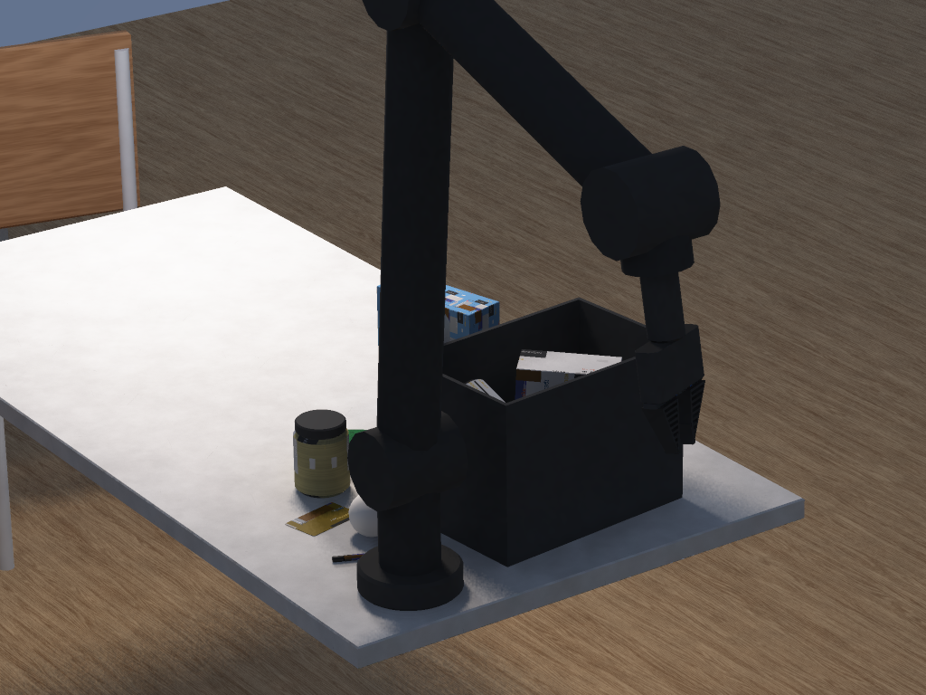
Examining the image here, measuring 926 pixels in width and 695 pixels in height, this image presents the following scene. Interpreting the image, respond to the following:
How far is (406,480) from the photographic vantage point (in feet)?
13.391

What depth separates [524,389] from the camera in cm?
434.3

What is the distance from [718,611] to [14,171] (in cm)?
154.1

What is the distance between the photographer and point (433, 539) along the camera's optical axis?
4.156 meters

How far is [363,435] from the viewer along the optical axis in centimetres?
410.3

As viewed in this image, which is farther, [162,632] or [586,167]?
[162,632]

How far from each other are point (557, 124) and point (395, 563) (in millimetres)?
737

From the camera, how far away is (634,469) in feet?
14.288

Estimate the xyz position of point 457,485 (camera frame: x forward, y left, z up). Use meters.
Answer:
(4.152, 0.007, -0.168)

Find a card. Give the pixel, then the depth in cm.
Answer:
(321, 519), 438.4 cm

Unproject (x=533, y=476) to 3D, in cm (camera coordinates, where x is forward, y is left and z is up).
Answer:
(423.7, -8.7, -16.0)

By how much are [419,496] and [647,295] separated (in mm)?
611

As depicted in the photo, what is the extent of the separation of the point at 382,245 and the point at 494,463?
36.7 cm

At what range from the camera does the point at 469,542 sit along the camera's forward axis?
14.118 feet

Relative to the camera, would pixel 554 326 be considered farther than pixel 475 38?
Yes

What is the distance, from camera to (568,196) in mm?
7915

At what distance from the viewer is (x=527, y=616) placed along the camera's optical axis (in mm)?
5995

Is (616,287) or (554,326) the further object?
(616,287)
